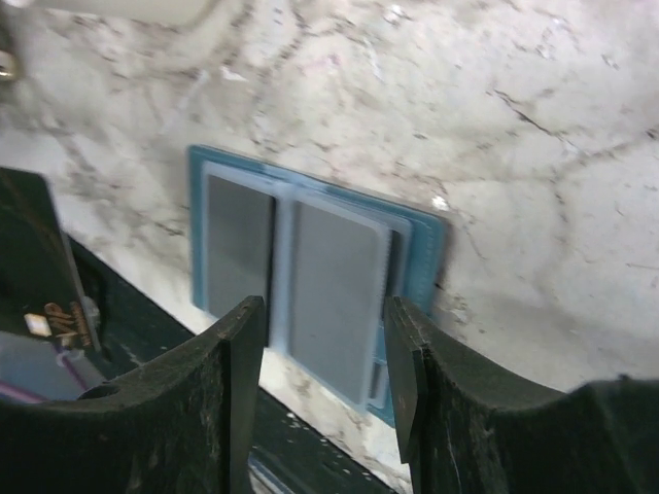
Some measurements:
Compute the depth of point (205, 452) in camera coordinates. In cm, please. About 8.1cm.
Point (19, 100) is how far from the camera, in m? 0.410m from the camera.
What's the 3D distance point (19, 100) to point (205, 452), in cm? Around 45.1cm.
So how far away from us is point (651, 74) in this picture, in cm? It's 12.2cm away.
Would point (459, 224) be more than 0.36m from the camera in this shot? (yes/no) no
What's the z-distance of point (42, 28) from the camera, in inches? Roughly 13.7in from the viewpoint.
